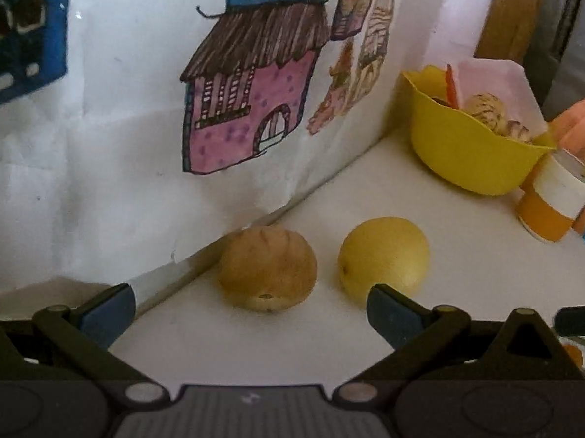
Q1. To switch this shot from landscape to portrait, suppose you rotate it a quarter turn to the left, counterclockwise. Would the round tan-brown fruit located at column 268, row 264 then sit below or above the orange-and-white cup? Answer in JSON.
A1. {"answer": "below"}

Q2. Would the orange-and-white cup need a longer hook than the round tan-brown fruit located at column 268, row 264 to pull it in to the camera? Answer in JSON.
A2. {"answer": "yes"}

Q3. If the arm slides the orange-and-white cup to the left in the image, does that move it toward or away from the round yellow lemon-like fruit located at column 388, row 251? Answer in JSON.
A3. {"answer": "toward"}

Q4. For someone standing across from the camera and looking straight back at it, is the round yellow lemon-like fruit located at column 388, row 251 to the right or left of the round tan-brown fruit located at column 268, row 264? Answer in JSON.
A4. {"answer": "left"}

